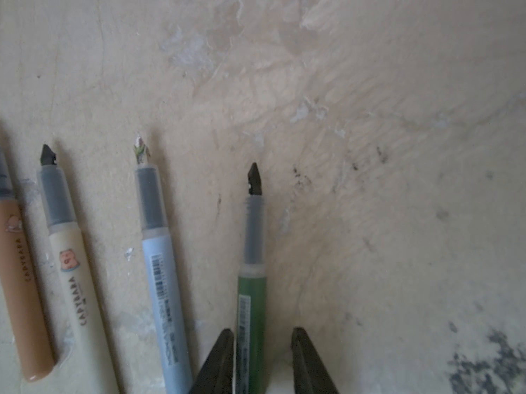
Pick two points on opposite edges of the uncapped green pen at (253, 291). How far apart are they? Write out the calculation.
True span ≈ 1.2 cm
Edges: (237, 291), (266, 292)
Span in the image = √((266 - 237)² + (292 - 291)²) = 29 px
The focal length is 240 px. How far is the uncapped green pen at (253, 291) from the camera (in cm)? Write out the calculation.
Distance = focal length × true span / span in the image = 240 × 1.2 / 29 = 9.9 cm
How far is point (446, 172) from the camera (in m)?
0.097
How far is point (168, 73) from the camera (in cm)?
11.8
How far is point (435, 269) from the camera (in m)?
0.095
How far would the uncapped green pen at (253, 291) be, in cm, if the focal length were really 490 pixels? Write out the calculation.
Distance = focal length × true span / span in the image = 490 × 1.2 / 29 = 20.3 cm
